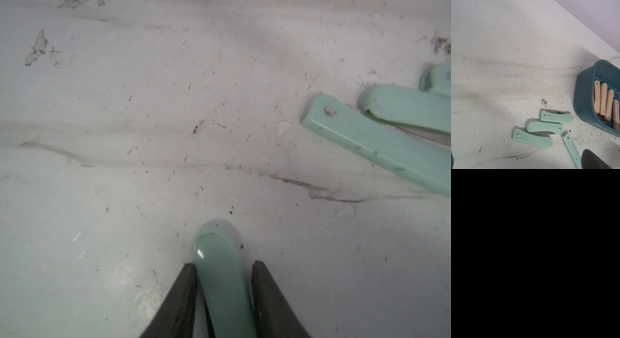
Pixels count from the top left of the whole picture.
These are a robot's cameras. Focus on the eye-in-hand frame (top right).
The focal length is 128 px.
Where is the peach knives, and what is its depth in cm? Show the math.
Pixel: (602, 100)
Edges: (602, 115), (604, 82)
Apparent size = sqrt((604 - 602)^2 + (115 - 82)^2) = 33 px
Real size ≈ 9.7 cm
Depth = focal length * real size / apparent size = 128 * 9.7 / 33 = 37.6 cm
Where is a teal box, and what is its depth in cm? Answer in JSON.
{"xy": [582, 100], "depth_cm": 31.7}
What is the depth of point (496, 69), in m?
0.284
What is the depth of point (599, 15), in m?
0.418
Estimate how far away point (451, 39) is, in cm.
26.0
